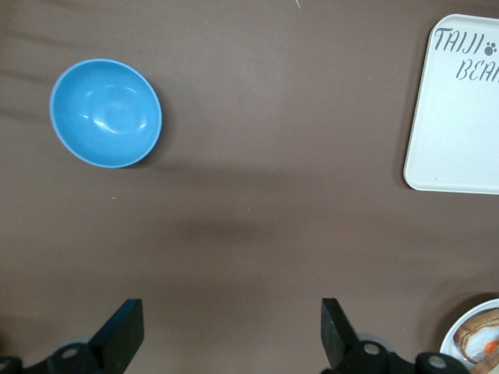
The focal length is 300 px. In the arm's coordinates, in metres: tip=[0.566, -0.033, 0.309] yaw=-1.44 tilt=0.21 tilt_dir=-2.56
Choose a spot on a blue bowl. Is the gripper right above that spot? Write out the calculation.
Blue bowl: at (104, 105)
Where the gripper would land: (225, 175)
Gap right in the image: about -0.160 m
Gap up in the image: about 0.109 m
Image right, in the arm's axes = (cos(yaw), sin(yaw)) = (cos(-1.44), sin(-1.44)) = (0.130, -0.991)
Image up, in the arm's axes = (-sin(yaw), cos(yaw)) = (0.991, 0.130)
Move = gap right * image right + gap up * image up = -0.160 * (0.130, -0.991) + 0.109 * (0.991, 0.130) = (0.087, 0.173) m
Target = tip + move = (0.566, -0.033) + (0.087, 0.173) = (0.653, 0.140) m
Distance to move = sqrt(0.087^2 + 0.173^2) = 0.194 m
Lined up (within 0.02 m)? 0.194 >= 0.02, so no
